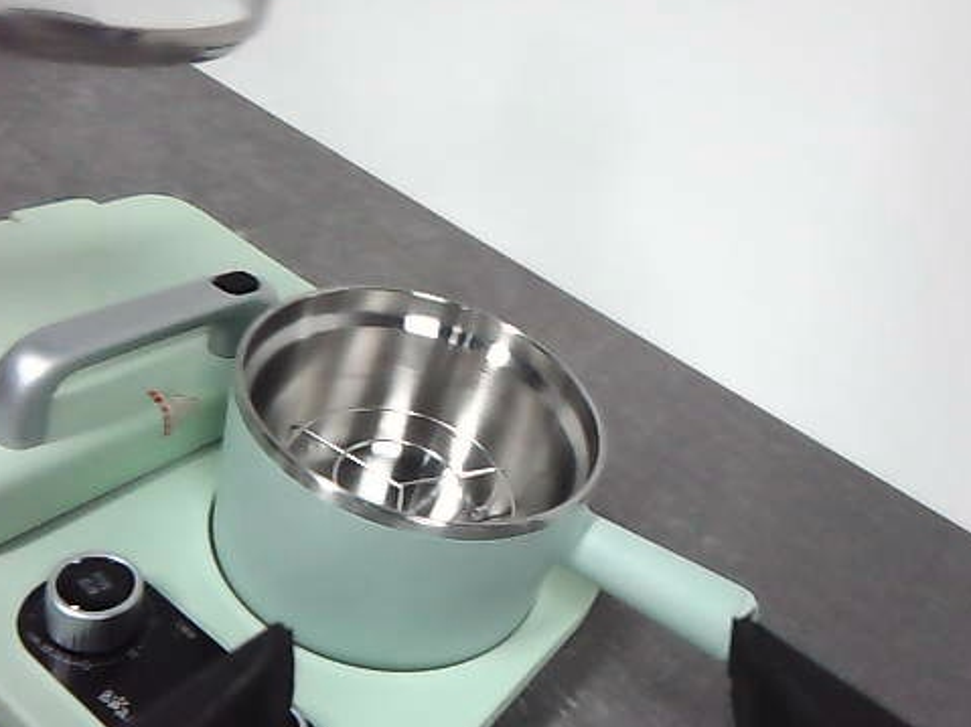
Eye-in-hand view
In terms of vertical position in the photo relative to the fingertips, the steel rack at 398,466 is further up.
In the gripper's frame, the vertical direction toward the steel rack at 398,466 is down.
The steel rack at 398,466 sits 0.300 m from the gripper's fingertips.
